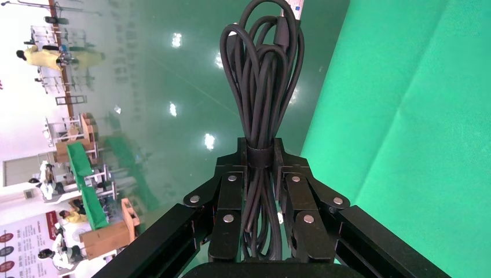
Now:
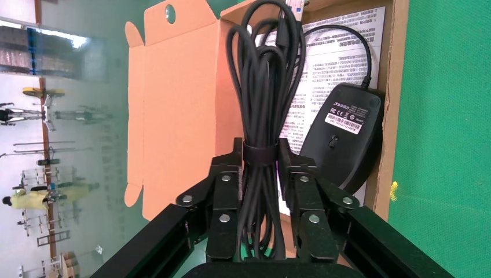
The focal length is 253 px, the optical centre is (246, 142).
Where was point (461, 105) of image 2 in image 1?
out of view
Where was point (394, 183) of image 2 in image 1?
out of view
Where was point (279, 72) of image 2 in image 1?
moved
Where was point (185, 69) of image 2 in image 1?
out of view
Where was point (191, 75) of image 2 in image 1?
out of view
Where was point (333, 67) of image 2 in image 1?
out of view
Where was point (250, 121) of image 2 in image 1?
moved
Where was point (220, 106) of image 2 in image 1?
out of view
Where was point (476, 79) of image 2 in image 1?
out of view
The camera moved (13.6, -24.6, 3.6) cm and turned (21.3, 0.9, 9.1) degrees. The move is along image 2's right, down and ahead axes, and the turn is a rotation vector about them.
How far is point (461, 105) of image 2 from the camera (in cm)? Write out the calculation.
Match in image 1: out of view, so can't triangulate
Depth by eye: about 17.1 cm
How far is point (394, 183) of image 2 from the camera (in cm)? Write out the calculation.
Match in image 1: out of view, so can't triangulate
Depth by eye: about 20.3 cm
